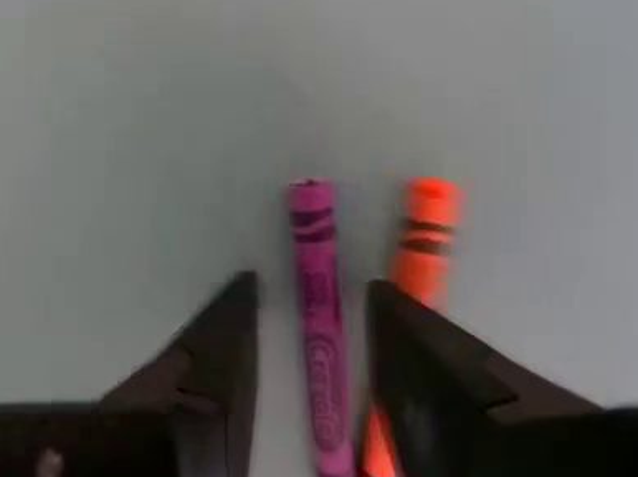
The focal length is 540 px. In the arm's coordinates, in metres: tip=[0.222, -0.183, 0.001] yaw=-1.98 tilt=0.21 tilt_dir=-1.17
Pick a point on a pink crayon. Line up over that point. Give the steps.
Pink crayon: at (313, 284)
Spot straight below the gripper: (320, 304)
Offset right in the picture: about -0.004 m
Offset up in the picture: about 0.008 m
Picture right, in the arm's axes = (cos(yaw), sin(yaw)) = (cos(-1.98), sin(-1.98)) = (-0.398, -0.917)
Picture up, in the arm's axes = (-sin(yaw), cos(yaw)) = (0.917, -0.398)
Move = offset right * picture right + offset up * picture up = -0.004 * (-0.398, -0.917) + 0.008 * (0.917, -0.398) = (0.009, 0.000) m
New position = tip + move = (0.222, -0.183) + (0.009, 0.000) = (0.231, -0.183) m
Length of the move = sqrt(0.009^2 + 0.000^2) = 0.009 m
Lined up already (within 0.02 m)? 0.009 < 0.02, so yes
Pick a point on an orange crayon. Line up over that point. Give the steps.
Orange crayon: at (427, 245)
Spot straight below the gripper: (320, 304)
Offset right in the picture: about 0.018 m
Offset up in the picture: about 0.014 m
Picture right, in the arm's axes = (cos(yaw), sin(yaw)) = (cos(-1.98), sin(-1.98)) = (-0.398, -0.917)
Picture up, in the arm's axes = (-sin(yaw), cos(yaw)) = (0.917, -0.398)
Move = offset right * picture right + offset up * picture up = 0.018 * (-0.398, -0.917) + 0.014 * (0.917, -0.398) = (0.006, -0.022) m
New position = tip + move = (0.222, -0.183) + (0.006, -0.022) = (0.228, -0.205) m
Length of the move = sqrt(0.006^2 + (-0.022)^2) = 0.023 m
Lined up already (within 0.02 m)? 0.023 >= 0.02, so no
